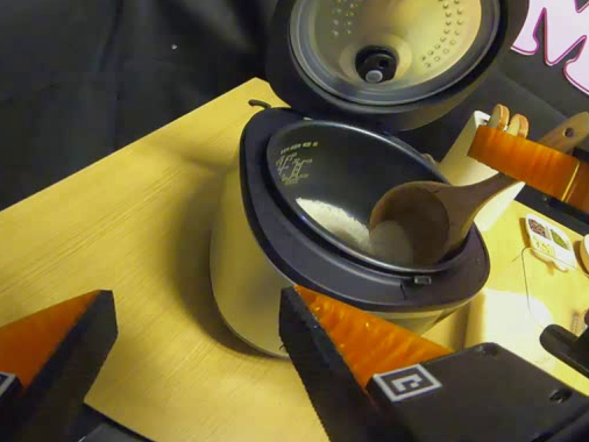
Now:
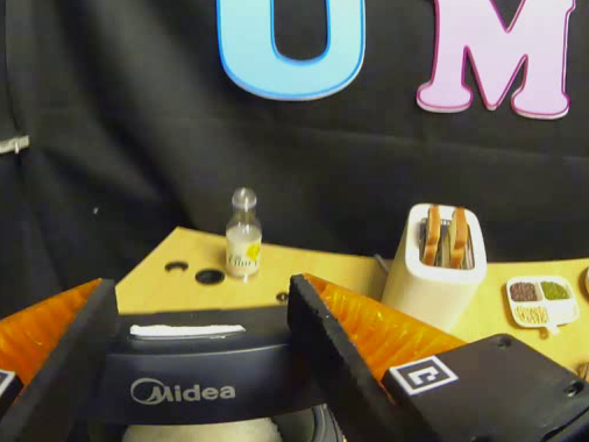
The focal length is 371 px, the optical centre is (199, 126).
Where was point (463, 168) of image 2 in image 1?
[509, 101]
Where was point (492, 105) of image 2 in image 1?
[550, 62]
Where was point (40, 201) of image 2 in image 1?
[120, 30]
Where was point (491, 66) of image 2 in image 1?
[558, 32]
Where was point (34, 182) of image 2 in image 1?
[130, 1]
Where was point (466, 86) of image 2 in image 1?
[535, 38]
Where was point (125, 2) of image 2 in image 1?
out of view
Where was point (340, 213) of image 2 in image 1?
hidden
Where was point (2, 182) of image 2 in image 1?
out of view
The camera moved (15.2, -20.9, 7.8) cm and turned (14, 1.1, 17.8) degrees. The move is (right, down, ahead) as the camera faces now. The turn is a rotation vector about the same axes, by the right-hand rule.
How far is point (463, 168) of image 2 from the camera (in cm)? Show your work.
Match in image 1: (509, 101)
Lens distortion: too large to triangulate
Depth by eye ≈ 58.2 cm
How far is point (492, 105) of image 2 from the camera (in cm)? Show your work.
Match in image 1: (550, 62)
Lens distortion: too large to triangulate
Depth by eye ≈ 53.4 cm
